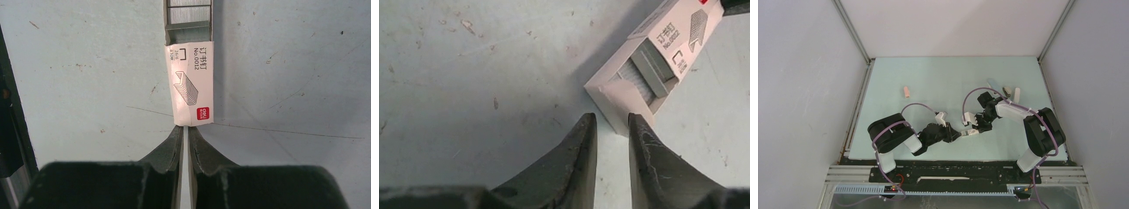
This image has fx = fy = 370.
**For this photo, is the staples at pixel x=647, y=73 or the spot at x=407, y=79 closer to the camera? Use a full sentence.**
Of the staples at pixel x=647, y=73 and the spot at x=407, y=79, the shallower in depth is the spot at x=407, y=79.

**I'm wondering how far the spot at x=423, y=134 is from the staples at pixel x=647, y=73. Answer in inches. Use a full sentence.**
Taking depth into account, the staples at pixel x=647, y=73 and the spot at x=423, y=134 are 3.6 inches apart.

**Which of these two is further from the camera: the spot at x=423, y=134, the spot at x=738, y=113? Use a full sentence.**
From the camera's viewpoint, the farther of the spot at x=423, y=134 and the spot at x=738, y=113 is the spot at x=738, y=113.

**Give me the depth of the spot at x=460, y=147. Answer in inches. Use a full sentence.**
From the viewpoint of this photo, the spot at x=460, y=147 is 5.1 inches away.

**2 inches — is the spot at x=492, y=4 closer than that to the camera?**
no

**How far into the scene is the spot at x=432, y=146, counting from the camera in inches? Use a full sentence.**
The depth at the spot at x=432, y=146 is 4.9 inches.

